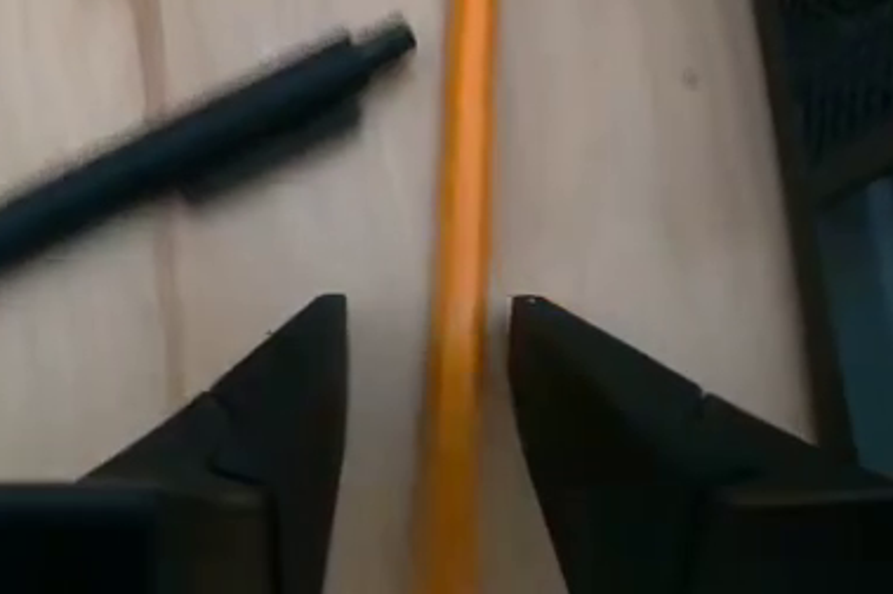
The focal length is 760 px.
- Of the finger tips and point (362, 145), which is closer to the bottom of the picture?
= The finger tips
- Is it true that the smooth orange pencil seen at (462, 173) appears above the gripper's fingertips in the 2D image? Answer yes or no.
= Yes
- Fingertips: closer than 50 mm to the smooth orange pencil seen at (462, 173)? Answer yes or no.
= Yes
